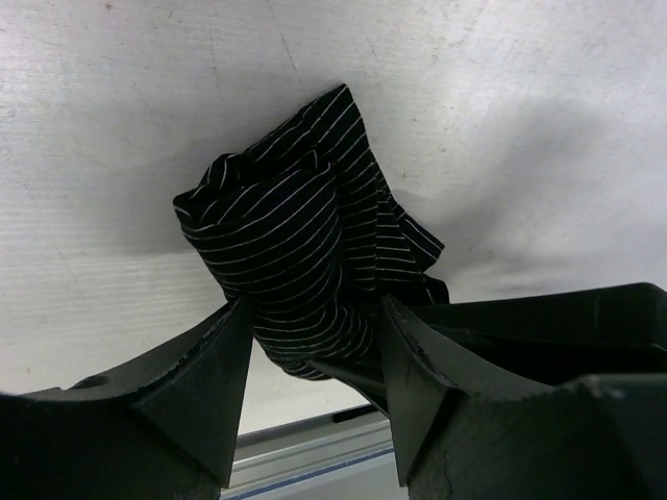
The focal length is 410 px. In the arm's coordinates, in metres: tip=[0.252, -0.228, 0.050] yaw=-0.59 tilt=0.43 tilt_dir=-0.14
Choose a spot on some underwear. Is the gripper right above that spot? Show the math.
Underwear: pixel (297, 251)
Spot straight below the gripper: (310, 288)
Gap right in the image ≈ -0.002 m
Gap up in the image ≈ 0.016 m
Image right, in the arm's axes = (cos(yaw), sin(yaw)) = (cos(-0.59), sin(-0.59)) = (0.831, -0.556)
Image up, in the arm's axes = (-sin(yaw), cos(yaw)) = (0.556, 0.831)
Move = gap right × image right + gap up × image up = -0.002 × (0.831, -0.556) + 0.016 × (0.556, 0.831) = (0.007, 0.014) m
Goal = tip + move = (0.252, -0.228) + (0.007, 0.014) = (0.259, -0.214) m
Distance to move = √(0.007² + 0.014²) = 0.016 m
Lined up (within 0.02 m)? 0.016 < 0.02, so yes
